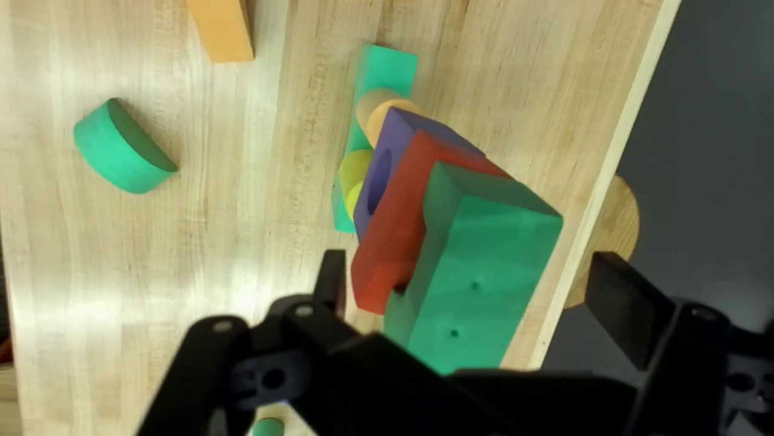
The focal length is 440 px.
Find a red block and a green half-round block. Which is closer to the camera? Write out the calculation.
Red block: pixel (385, 258), depth ≈ 18.5 cm
Green half-round block: pixel (122, 153), depth ≈ 36.3 cm
Depths: 18.5 < 36.3
Closer to the camera: red block
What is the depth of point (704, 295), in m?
2.083
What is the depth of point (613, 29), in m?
0.433
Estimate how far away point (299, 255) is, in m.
0.462
